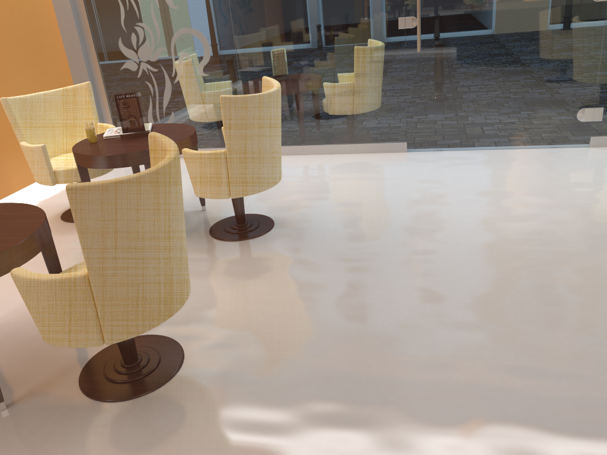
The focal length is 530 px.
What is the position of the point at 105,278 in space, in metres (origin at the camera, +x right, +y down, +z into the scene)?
(-0.71, 0.18, 1.89)

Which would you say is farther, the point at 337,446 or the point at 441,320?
the point at 441,320

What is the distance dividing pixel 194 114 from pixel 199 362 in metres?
3.66

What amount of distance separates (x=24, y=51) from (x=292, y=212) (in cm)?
310

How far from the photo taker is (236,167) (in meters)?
3.31

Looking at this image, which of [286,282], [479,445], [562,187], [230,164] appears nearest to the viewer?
[479,445]

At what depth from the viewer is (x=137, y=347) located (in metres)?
2.56

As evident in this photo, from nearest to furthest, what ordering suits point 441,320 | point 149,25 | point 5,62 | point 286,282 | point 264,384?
point 264,384, point 441,320, point 286,282, point 5,62, point 149,25

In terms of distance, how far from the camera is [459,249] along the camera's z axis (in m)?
3.23

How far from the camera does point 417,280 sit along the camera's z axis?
9.63 feet

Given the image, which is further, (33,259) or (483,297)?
(33,259)

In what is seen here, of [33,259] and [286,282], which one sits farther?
[33,259]

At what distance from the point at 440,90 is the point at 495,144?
743 mm

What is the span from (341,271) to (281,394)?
106cm

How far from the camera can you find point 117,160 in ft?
11.3

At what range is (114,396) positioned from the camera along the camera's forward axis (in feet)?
7.42

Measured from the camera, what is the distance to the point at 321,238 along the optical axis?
11.7 feet

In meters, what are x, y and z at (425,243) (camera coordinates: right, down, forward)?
(0.77, 0.10, 3.34)

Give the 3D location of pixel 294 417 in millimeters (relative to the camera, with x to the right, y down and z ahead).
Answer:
(-34, 747, 2061)

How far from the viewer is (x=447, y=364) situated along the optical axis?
2267 mm

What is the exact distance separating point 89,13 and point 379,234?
3.92 m

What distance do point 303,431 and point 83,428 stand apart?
897 mm

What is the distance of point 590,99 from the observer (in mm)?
4650
